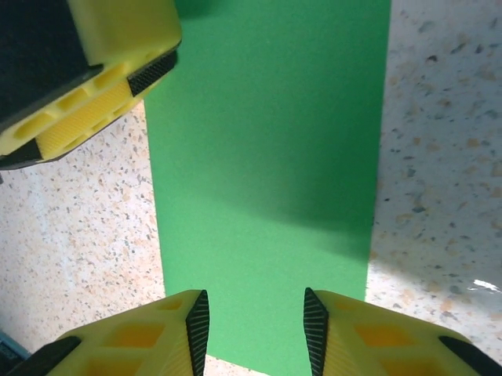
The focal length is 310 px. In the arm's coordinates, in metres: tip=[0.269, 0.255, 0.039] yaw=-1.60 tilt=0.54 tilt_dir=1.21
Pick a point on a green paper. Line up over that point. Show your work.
Green paper: at (263, 117)
Where the gripper would land: (296, 258)
Error right in the picture ~ -0.014 m
Error up in the picture ~ 0.054 m
Picture right, in the arm's axes = (cos(yaw), sin(yaw)) = (cos(-1.60), sin(-1.60)) = (-0.029, -1.000)
Picture up, in the arm's axes = (-sin(yaw), cos(yaw)) = (1.000, -0.029)
Move = error right * picture right + error up * picture up = -0.014 * (-0.029, -1.000) + 0.054 * (1.000, -0.029) = (0.054, 0.012) m
Goal = tip + move = (0.269, 0.255) + (0.054, 0.012) = (0.323, 0.267) m
Distance to move = sqrt(0.054**2 + 0.012**2) = 0.055 m
Lined up before moving (within 0.02 m)? 0.055 >= 0.02, so no
